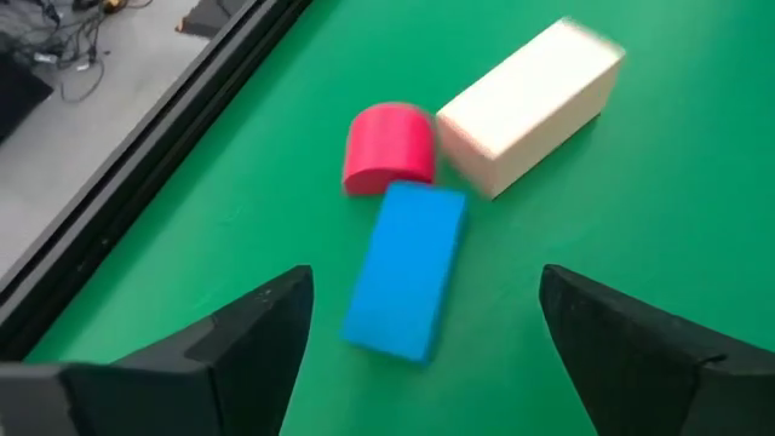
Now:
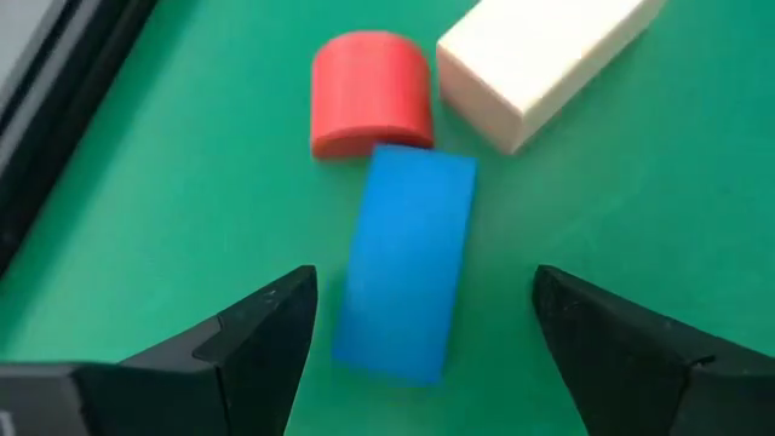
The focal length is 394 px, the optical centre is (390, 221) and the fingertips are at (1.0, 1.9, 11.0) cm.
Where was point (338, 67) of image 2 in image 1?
[368, 127]
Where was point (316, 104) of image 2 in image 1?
[350, 152]
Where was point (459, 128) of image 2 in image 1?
[455, 177]
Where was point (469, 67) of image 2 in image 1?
[459, 125]
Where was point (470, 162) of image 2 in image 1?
[460, 196]
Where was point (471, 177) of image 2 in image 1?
[461, 207]
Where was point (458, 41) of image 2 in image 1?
[454, 107]
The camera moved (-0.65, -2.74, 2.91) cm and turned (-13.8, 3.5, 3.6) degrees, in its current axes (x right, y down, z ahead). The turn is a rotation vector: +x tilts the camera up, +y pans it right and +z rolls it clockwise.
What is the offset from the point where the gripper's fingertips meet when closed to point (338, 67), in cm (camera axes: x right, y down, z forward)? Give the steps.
Same point in image 1: (368, 127)
Lens distortion: small
With the camera's turn undone = (368, 127) rotated by (13.8, -3.5, -3.6) degrees = (331, 20)
Parallax in y = 20 − 67 = -47 px
Pixels from centre = 20 − 221 = -201 px
Depth = (focal length × move down − pixels from centre × move ahead) / parallax = (394 × (-2.74) − (-201) × 2.91) / (-47) = (-1079.56 − (-584.91)) / (-47) = -494.65 / (-47) = 10.5 cm
Right of the camera = (x − centre x) × depth / focal length = (338 − 390) × 10.5 / 394 = -1.4 cm
Down from the camera = (y − centre y) × depth / focal length = (67 − 221) × 10.5 / 394 = -4.1 cm
From the fingertips = (right, down, depth) − fingertips = (-1.4, -4.1, 10.5) − (1.0, 1.9, 11.0) = (-2.4, -6.0, -0.5) cm
Between the fingers? no
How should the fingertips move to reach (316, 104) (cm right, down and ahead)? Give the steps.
Same point in image 1: (350, 152)
Lens distortion: small
With the camera's turn undone = (350, 152) rotated by (13.8, -3.5, -3.6) degrees = (314, 50)
Parallax in y = 50 − 104 = -54 px
Pixels from centre = 50 − 221 = -171 px
Depth = (focal length × move down − pixels from centre × move ahead) / parallax = (394 × (-2.74) − (-171) × 2.91) / (-54) = (-1079.56 − (-497.61)) / (-54) = -581.95 / (-54) = 10.8 cm
Right of the camera = (x − centre x) × depth / focal length = (316 − 390) × 10.8 / 394 = -2.0 cm
Down from the camera = (y − centre y) × depth / focal length = (104 − 221) × 10.8 / 394 = -3.2 cm
From the fingertips = (right, down, depth) − fingertips = (-2.0, -3.2, 10.8) − (1.0, 1.9, 11.0) = (-3.0, -5.1, -0.2) cm
Between the fingers? no
